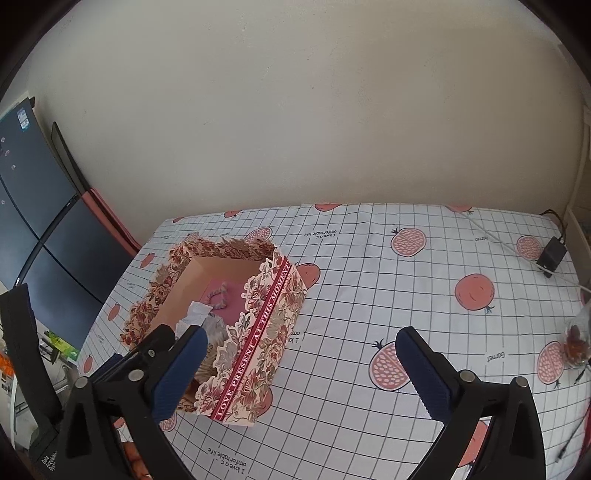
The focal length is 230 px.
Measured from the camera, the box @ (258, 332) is 25.2 cm away.
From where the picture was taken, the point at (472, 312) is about 24.5 cm away.
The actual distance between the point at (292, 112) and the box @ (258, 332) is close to 43.1 cm.
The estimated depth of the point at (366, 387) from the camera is 24.0 cm.
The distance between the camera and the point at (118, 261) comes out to 125.3 cm.
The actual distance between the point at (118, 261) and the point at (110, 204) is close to 41.4 cm.
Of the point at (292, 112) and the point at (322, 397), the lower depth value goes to the point at (322, 397).
